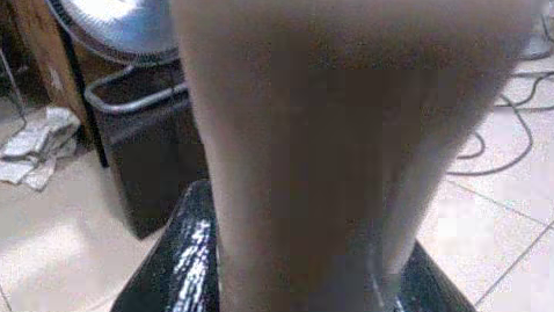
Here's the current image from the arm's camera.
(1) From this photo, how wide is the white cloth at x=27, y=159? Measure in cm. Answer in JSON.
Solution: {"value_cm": 15.7}
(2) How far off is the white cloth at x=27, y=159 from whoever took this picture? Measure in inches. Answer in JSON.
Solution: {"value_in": 54.2}
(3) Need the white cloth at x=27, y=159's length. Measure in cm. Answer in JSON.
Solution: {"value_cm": 27.4}
